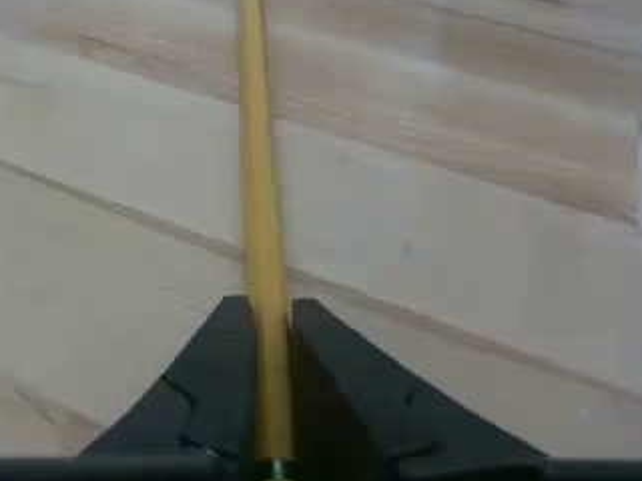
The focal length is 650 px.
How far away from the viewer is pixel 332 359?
8.2 cm

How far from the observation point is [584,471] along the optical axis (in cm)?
3.9

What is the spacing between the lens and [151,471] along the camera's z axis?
3.5cm

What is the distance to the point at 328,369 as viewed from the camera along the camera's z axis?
0.265ft

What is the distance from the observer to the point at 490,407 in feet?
0.304

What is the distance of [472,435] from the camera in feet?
0.220

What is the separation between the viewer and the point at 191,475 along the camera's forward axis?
35mm
